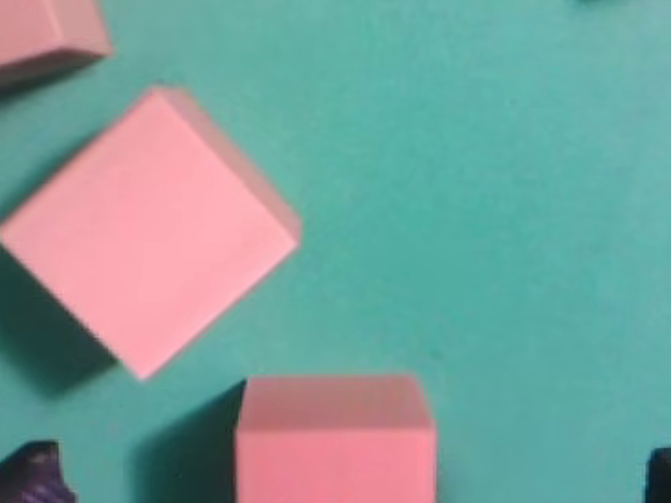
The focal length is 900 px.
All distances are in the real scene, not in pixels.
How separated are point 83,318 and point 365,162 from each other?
54 millimetres

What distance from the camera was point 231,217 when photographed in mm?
125

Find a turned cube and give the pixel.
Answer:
(147, 230)

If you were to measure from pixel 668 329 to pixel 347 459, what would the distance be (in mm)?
67

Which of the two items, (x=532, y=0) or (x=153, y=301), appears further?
(x=532, y=0)

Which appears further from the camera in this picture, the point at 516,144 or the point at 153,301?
the point at 516,144

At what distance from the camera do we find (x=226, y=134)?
0.499 ft

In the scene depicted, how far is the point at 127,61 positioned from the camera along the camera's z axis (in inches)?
5.87

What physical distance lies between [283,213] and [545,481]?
2.88 inches

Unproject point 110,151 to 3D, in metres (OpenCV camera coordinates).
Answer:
(-0.031, -0.014, 0.124)

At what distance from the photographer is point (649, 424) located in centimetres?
16.5

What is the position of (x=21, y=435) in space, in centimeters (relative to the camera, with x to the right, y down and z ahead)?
(-5.5, 3.2, 16.1)

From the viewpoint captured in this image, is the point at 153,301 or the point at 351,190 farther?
the point at 351,190

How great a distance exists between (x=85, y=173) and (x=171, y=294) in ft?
0.067

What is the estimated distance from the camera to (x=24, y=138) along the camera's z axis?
0.151m

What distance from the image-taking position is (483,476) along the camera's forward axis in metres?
0.166

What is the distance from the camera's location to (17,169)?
5.98 inches

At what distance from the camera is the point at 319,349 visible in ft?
0.526
